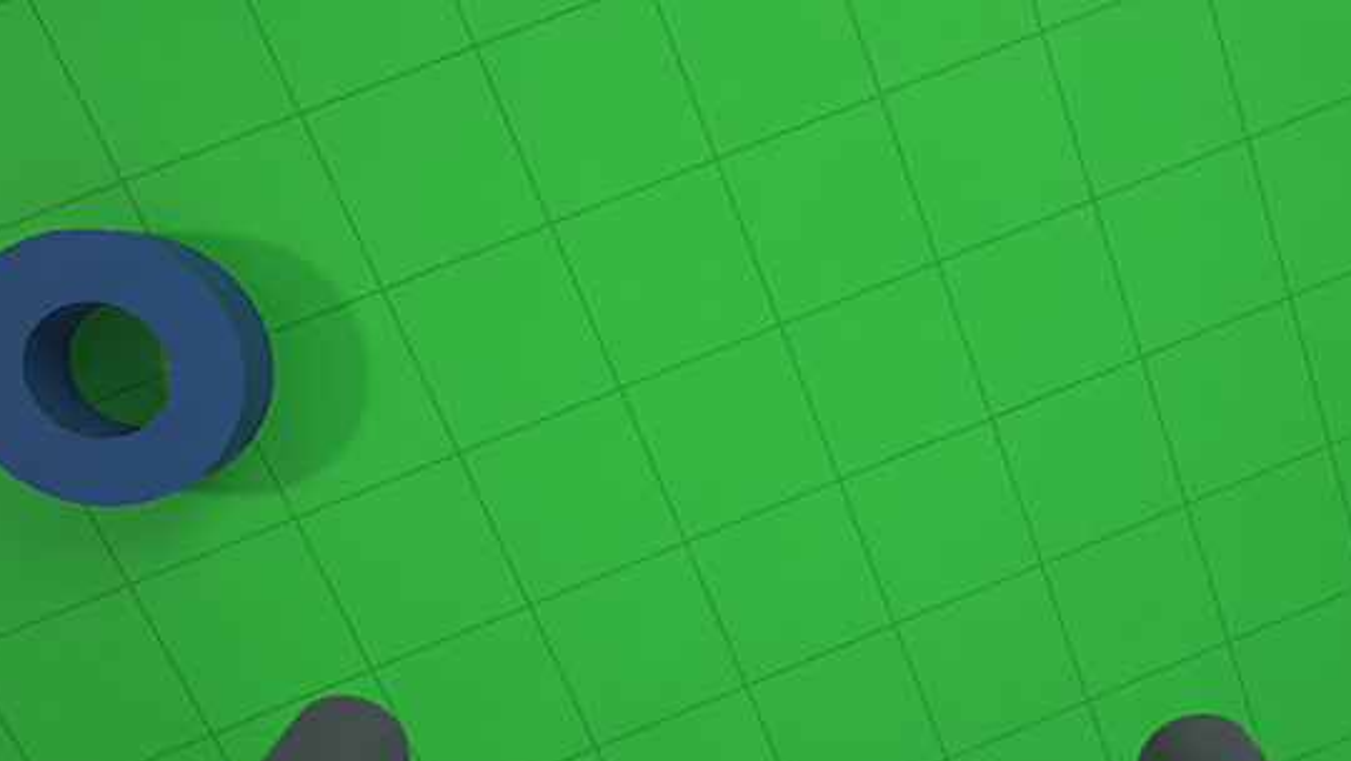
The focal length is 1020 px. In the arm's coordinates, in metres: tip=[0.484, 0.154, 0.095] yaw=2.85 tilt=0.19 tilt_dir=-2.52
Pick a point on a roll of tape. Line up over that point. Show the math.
Roll of tape: pixel (48, 399)
Where the gripper would land: (709, 469)
Offset right in the picture ≈ -0.157 m
Offset up in the picture ≈ 0.021 m
Picture right, in the arm's axes = (cos(yaw), sin(yaw)) = (cos(2.85), sin(2.85)) = (-0.958, 0.287)
Picture up, in the arm's axes = (-sin(yaw), cos(yaw)) = (-0.287, -0.958)
Move = offset right × picture right + offset up × picture up = -0.157 × (-0.958, 0.287) + 0.021 × (-0.287, -0.958) = (0.144, -0.065) m
Target = tip + move = (0.484, 0.154) + (0.144, -0.065) = (0.628, 0.089) m
Length of the move = √(0.144² + (-0.065)²) = 0.158 m
Lined up before the move (within 0.02 m)? 0.158 ≥ 0.02, so no
